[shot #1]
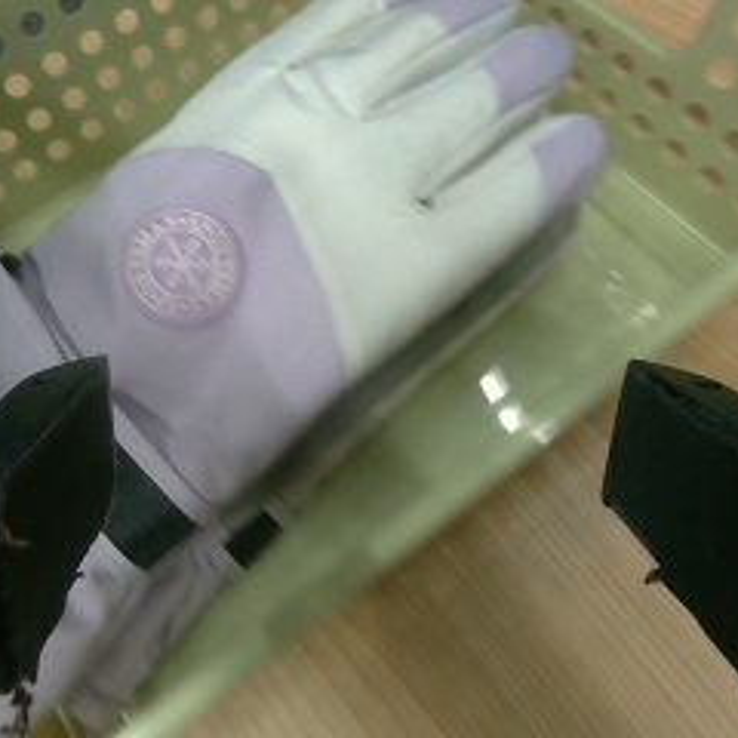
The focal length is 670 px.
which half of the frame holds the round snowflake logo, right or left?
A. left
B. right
A. left
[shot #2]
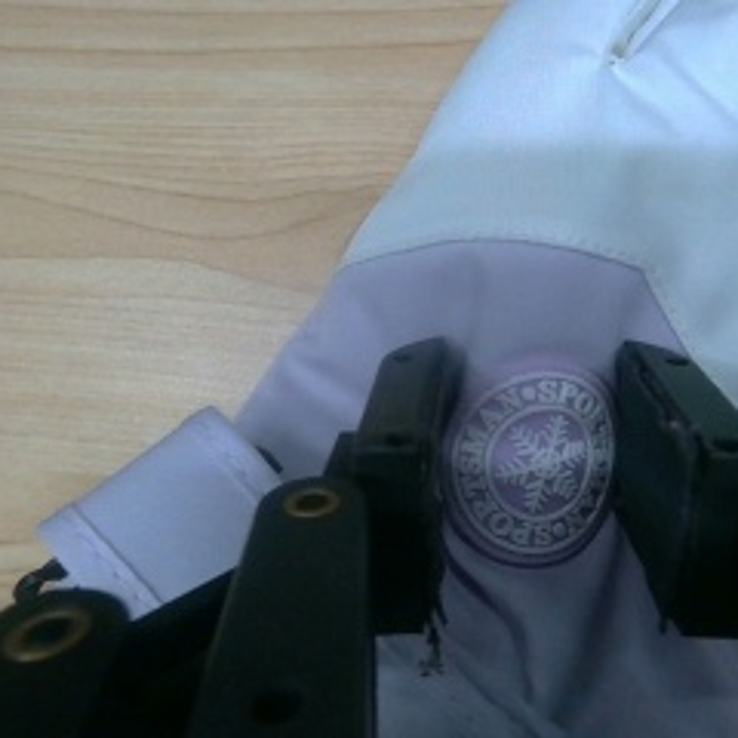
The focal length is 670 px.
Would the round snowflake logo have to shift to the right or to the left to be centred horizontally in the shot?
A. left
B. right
A. left
